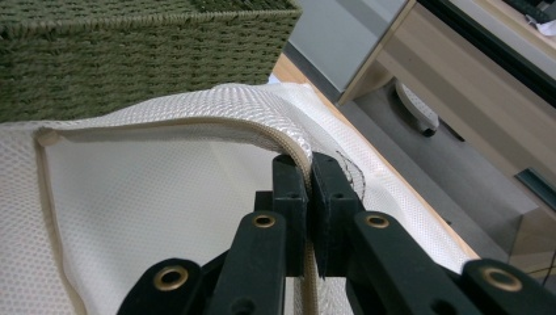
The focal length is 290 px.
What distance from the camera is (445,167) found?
160.6cm

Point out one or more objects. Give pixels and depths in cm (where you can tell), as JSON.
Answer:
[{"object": "white mesh", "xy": [151, 197]}, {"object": "basket", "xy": [131, 45], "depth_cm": 24.0}]

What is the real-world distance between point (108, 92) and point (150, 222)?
0.126 meters

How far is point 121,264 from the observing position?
0.723 feet

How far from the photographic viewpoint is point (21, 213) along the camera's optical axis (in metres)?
0.207

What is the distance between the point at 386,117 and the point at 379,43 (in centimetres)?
49.7

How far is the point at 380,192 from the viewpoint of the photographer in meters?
0.378

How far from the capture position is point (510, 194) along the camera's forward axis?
66.22 inches

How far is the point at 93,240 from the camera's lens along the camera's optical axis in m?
0.224

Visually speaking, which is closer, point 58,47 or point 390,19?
point 58,47

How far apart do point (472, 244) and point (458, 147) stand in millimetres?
698

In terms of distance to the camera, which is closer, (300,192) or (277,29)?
(300,192)

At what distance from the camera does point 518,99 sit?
105.6cm

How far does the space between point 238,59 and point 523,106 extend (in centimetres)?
119.6

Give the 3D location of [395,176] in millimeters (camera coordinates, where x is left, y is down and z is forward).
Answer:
(-165, 27, 399)

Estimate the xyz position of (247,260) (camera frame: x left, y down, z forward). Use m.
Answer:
(0.006, 0.021, 0.057)

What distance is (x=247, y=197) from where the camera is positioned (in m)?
0.300

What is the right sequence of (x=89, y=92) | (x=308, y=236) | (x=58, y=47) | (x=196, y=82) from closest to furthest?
(x=308, y=236), (x=58, y=47), (x=89, y=92), (x=196, y=82)
